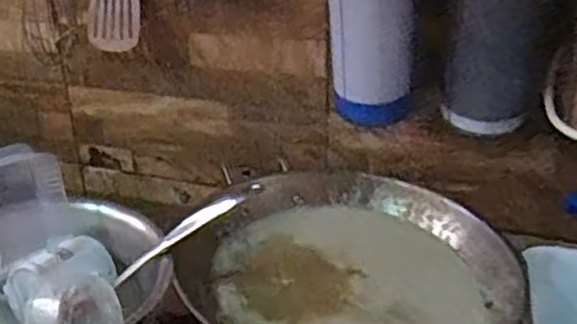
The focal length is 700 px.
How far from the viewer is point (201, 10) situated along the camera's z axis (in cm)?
88.0

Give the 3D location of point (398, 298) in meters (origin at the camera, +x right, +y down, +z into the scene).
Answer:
(0.111, 0.143, 0.817)

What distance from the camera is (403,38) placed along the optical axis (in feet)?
2.602

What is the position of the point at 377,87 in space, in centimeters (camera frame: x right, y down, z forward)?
(9.6, -8.6, 81.8)

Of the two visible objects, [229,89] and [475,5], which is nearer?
[475,5]

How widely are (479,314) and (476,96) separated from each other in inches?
8.87

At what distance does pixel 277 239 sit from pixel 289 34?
254mm

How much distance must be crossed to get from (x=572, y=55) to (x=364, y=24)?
0.195m

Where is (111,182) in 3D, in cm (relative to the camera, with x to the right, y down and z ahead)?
(-27.4, 3.3, 107.2)

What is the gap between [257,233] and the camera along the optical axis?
2.893 ft

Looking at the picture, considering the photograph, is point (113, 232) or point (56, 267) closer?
point (56, 267)

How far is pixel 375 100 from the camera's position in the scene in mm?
825

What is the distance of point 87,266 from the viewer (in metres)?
0.741

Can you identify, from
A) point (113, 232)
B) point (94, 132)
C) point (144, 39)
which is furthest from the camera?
point (94, 132)

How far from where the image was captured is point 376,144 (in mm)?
947

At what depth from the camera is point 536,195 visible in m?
0.921

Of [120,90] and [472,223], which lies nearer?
[472,223]

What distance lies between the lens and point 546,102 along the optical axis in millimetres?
789

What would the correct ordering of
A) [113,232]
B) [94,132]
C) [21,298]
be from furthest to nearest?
[94,132]
[113,232]
[21,298]

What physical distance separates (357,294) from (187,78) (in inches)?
14.02

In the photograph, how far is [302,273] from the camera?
811 millimetres

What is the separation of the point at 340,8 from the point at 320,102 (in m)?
0.185

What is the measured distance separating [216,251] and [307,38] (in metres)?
0.286
